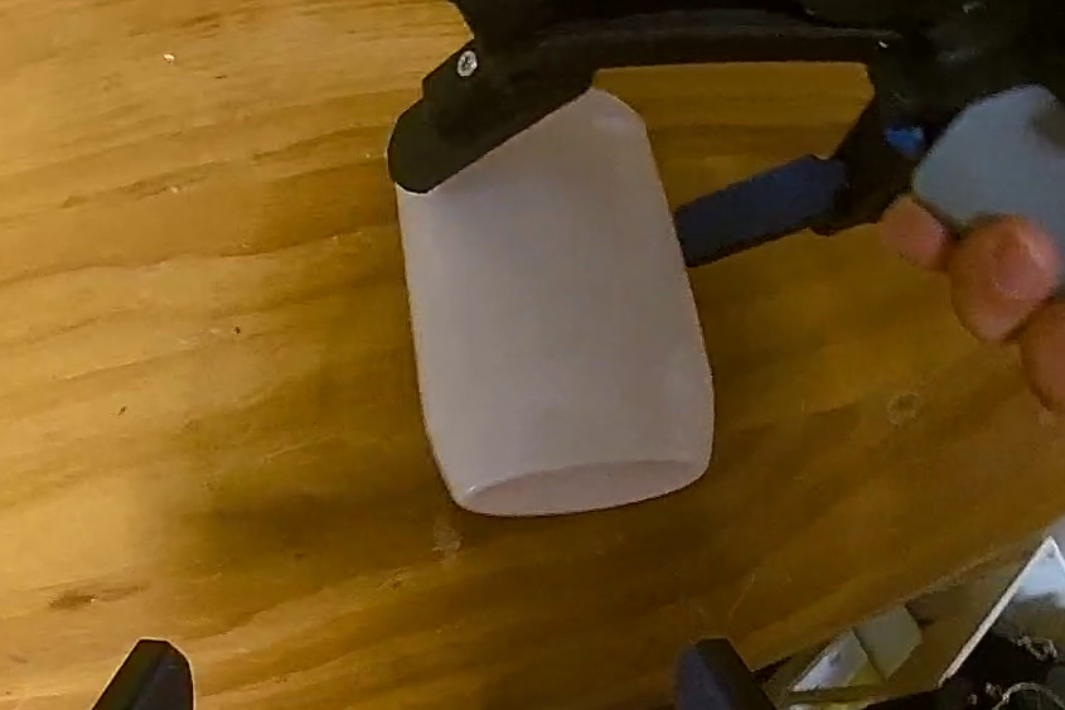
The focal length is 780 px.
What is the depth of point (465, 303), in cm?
15.4
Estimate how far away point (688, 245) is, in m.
0.204
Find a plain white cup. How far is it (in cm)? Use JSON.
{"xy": [552, 313], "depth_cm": 14.8}
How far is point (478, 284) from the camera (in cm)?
15.3
